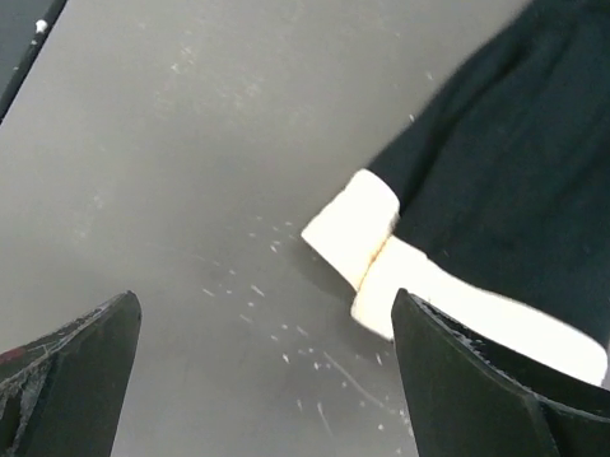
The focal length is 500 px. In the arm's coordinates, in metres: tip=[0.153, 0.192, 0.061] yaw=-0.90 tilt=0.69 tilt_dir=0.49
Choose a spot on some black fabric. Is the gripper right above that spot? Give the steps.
Black fabric: pixel (536, 178)
Spot straight below the gripper: (246, 263)
Error right in the picture ≈ 0.120 m
Error up in the picture ≈ 0.035 m
Picture right, in the arm's axes = (cos(yaw), sin(yaw)) = (cos(-0.90), sin(-0.90)) = (0.622, -0.783)
Picture up, in the arm's axes = (-sin(yaw), cos(yaw)) = (0.783, 0.622)
Move = error right · picture right + error up · picture up = 0.120 · (0.622, -0.783) + 0.035 · (0.783, 0.622) = (0.102, -0.072) m
New position = tip + move = (0.153, 0.192) + (0.102, -0.072) = (0.255, 0.120) m
Distance to move = √(0.102² + (-0.072)²) = 0.125 m
Lined up (within 0.02 m)? 0.125 ≥ 0.02, so no
